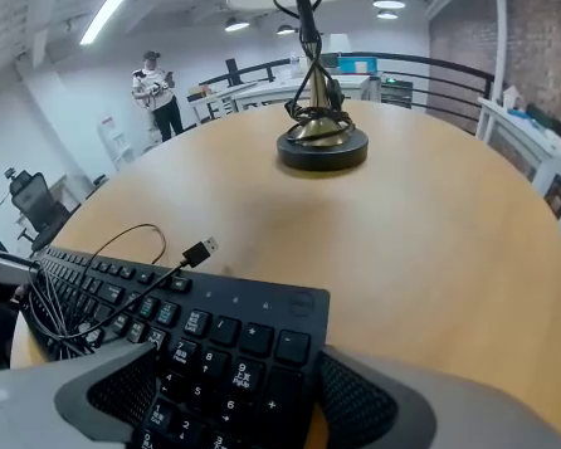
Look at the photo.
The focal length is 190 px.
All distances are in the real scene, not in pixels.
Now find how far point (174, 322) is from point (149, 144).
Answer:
179.1 inches
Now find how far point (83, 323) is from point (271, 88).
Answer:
52.8 inches
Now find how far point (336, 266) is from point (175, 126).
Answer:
127.4 inches
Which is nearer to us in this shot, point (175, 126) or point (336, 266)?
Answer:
point (336, 266)
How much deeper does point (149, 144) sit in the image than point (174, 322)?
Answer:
127.1 inches
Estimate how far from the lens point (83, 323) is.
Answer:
3.5 inches
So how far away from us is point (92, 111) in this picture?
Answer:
83.6 inches
